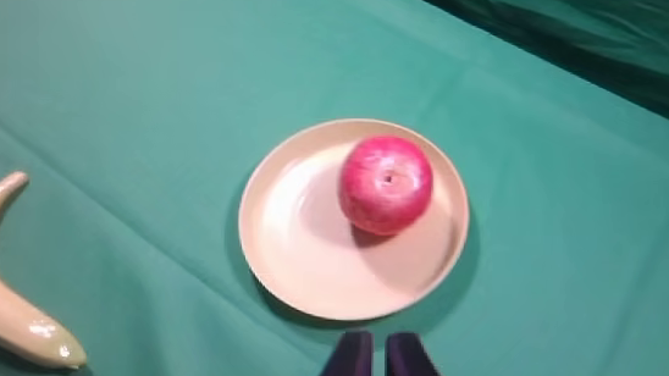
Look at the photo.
Q1. Shooting from very close at one fixed distance, which of the plate at pixel (x=335, y=271) or the apple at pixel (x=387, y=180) would need more photos stitched together to cover all of it? Return JSON.
A1. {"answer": "the plate"}

Q2. For a close-range photo scan at the same distance, which of the plate at pixel (x=335, y=271) or the apple would take fewer shots to cover completely? Return JSON.
A2. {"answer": "the apple"}

Q3. If a robot mixed up left and right and fetched what it thought was the left one of the banana and the apple in this image, which would it bring, the banana or the apple? Return JSON.
A3. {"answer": "the apple"}

Q4. Suppose the banana is dragged straight away from the apple. Which way does it move in the camera's view, right or left? Return JSON.
A4. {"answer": "left"}

